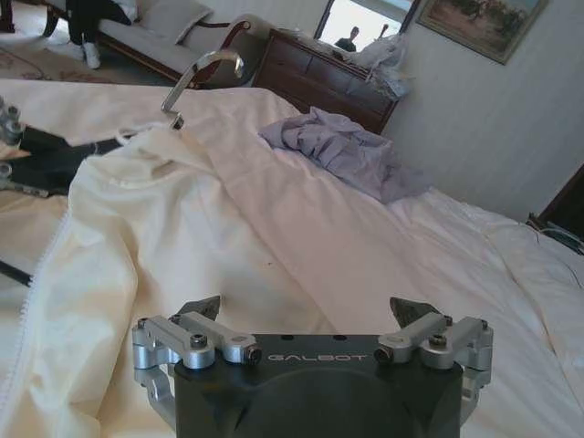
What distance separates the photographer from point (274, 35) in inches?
111.49

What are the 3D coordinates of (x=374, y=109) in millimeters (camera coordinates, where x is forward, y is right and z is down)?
(2788, 674, -875)

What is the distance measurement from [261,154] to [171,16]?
317.5 centimetres

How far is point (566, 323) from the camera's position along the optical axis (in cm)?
64.6

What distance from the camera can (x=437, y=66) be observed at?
2982 millimetres

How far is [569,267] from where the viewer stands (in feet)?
3.200

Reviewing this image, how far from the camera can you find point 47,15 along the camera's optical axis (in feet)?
10.201

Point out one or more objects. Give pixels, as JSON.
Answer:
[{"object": "clothes", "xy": [138, 210]}, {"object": "silver hook", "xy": [212, 58]}]

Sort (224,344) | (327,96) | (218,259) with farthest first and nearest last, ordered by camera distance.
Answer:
1. (327,96)
2. (218,259)
3. (224,344)

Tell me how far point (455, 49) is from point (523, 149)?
1008 mm

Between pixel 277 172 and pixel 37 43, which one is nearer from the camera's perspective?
pixel 277 172

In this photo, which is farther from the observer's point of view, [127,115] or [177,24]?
[177,24]

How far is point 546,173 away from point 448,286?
10.045ft

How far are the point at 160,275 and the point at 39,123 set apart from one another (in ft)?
1.492

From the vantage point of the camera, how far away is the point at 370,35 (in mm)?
3007

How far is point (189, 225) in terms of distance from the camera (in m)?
0.222

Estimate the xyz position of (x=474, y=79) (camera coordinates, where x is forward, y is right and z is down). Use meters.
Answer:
(2.932, 1.542, -1.167)

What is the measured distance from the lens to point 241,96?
1.271 metres
